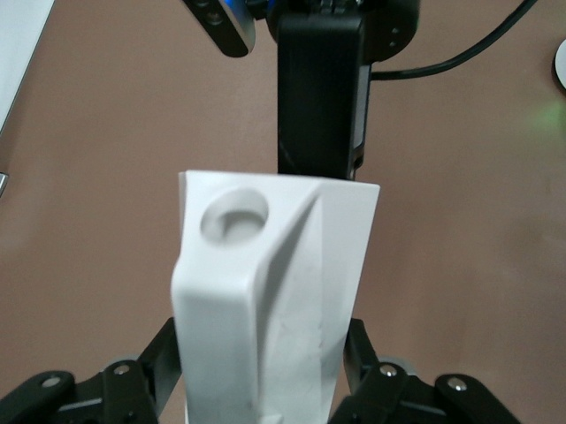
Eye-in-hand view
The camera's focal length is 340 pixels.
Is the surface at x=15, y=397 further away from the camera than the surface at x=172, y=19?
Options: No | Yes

No

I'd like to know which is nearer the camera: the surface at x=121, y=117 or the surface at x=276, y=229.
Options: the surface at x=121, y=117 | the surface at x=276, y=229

the surface at x=276, y=229

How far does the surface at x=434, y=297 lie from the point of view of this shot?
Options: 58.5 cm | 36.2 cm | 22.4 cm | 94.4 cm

58.5 cm

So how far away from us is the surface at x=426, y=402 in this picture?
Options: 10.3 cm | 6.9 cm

10.3 cm

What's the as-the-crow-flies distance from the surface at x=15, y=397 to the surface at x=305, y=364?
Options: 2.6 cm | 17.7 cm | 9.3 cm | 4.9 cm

9.3 cm

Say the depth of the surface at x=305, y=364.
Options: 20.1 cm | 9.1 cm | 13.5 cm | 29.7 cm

13.5 cm

